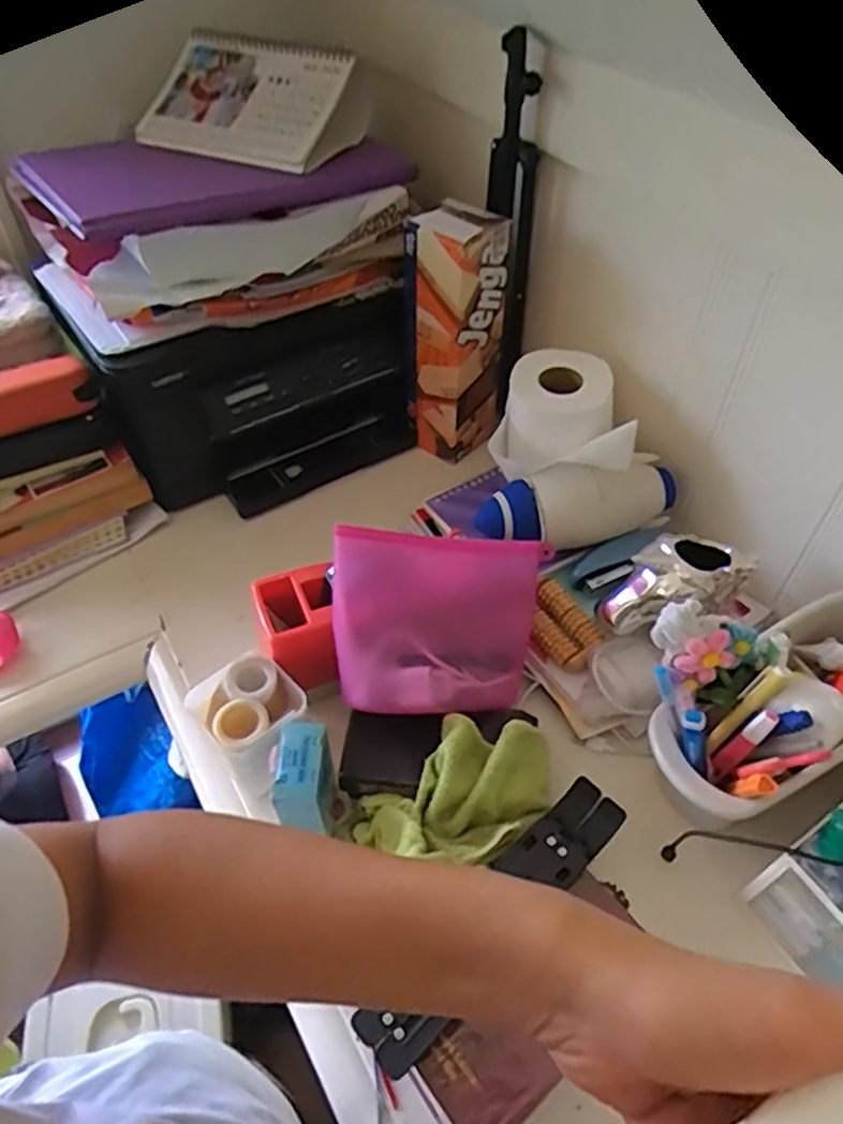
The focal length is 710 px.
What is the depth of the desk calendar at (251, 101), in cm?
81.3
